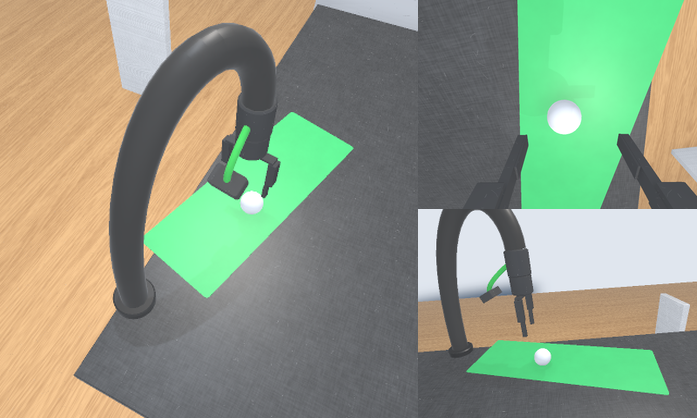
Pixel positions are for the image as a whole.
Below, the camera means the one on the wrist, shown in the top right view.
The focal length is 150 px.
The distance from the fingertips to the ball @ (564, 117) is 79 millimetres.
